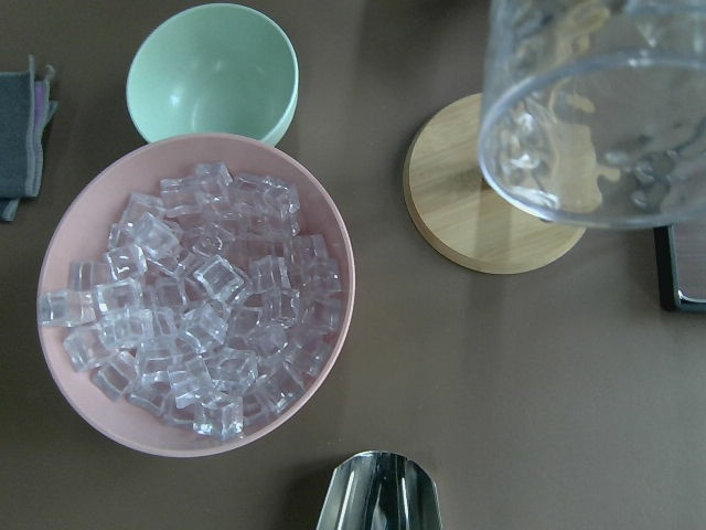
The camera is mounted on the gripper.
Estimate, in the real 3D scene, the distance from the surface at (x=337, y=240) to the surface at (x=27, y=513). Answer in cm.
Around 31.3 cm.
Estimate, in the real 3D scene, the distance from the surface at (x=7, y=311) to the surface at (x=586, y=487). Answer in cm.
Around 46.4 cm.
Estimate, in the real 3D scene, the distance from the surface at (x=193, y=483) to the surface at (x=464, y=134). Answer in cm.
Around 33.6 cm.
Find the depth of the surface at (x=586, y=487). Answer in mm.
Somewhere near 350 mm.
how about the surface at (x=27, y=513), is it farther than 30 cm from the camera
yes
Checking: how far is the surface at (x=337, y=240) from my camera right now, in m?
The depth is 0.317 m.
